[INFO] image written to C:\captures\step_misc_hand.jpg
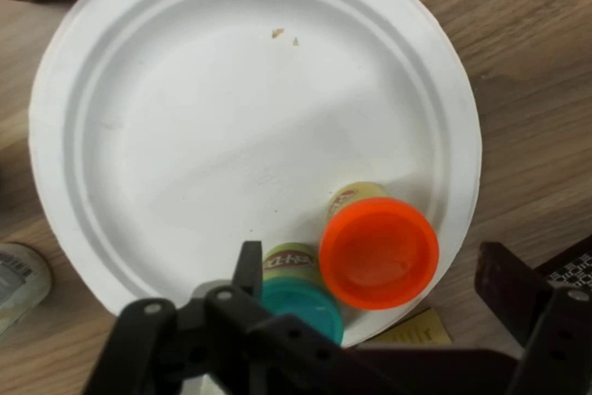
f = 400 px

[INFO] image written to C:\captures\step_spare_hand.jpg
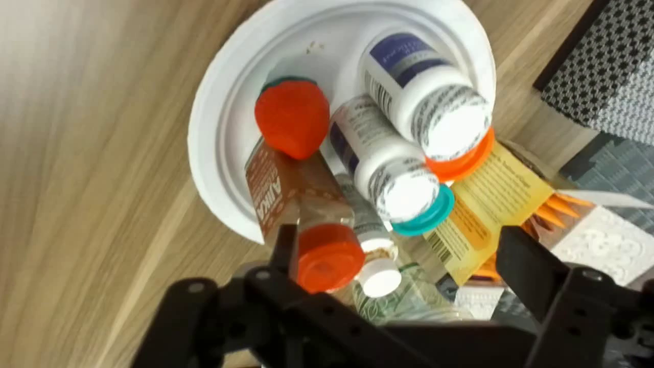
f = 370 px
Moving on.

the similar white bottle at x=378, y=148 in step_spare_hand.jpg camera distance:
21.6cm
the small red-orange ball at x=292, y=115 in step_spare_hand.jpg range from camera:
20.9cm
